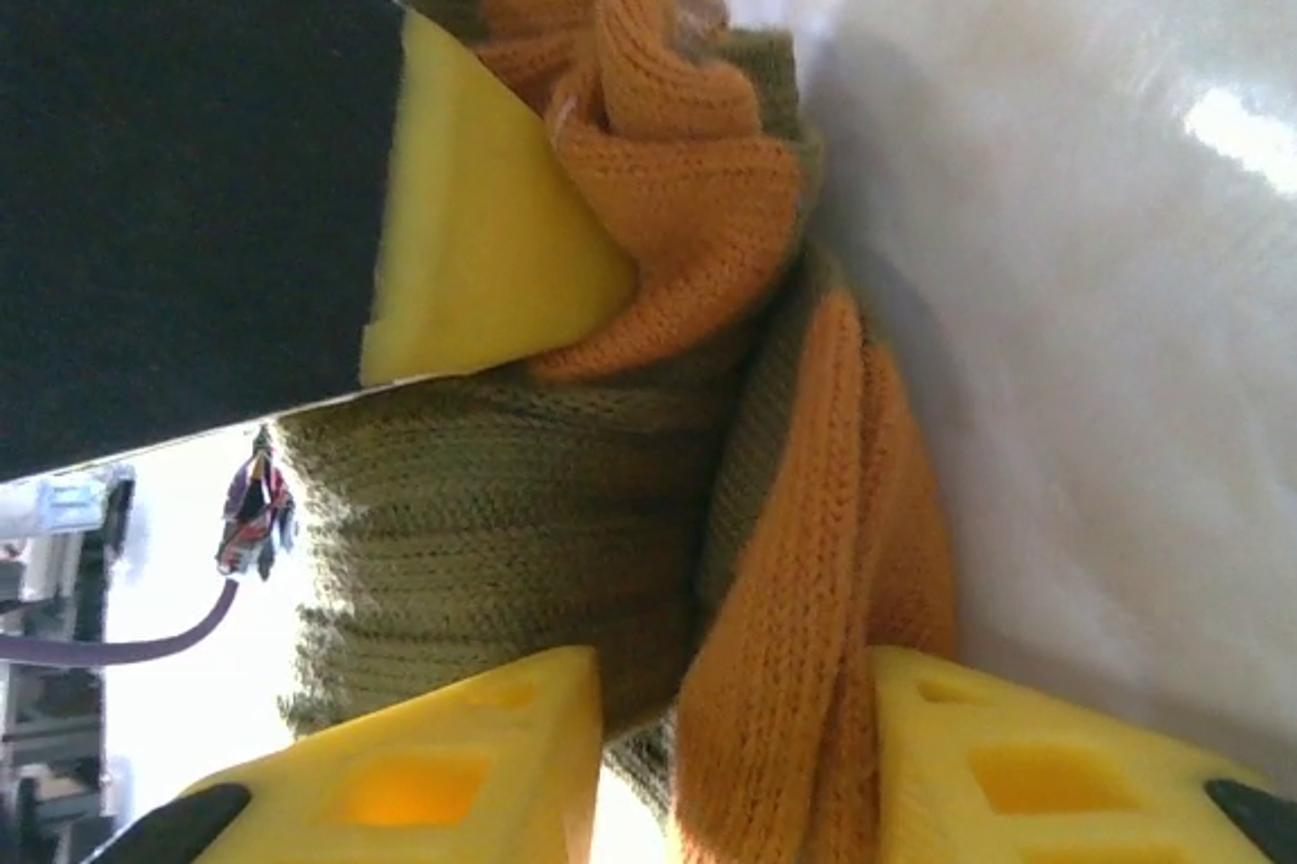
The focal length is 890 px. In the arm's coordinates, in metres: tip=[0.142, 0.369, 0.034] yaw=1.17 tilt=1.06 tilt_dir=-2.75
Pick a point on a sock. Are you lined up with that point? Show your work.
Sock: at (519, 529)
Going straight down, the gripper lands at: (728, 692)
Offset right in the image ≈ -0.010 m
Offset up in the image ≈ 0.016 m
Image right, in the arm's axes = (cos(yaw), sin(yaw)) = (cos(1.17), sin(1.17)) = (0.390, 0.921)
Image up, in the arm's axes = (-sin(yaw), cos(yaw)) = (-0.921, 0.390)
Move = offset right × image right + offset up × image up = -0.010 × (0.390, 0.921) + 0.016 × (-0.921, 0.390) = (-0.019, -0.003) m
Target = tip + move = (0.142, 0.369) + (-0.019, -0.003) = (0.123, 0.366) m
Distance to move = √((-0.019)² + (-0.003)²) = 0.019 m
Lined up (within 0.02 m)? 0.019 < 0.02, so yes
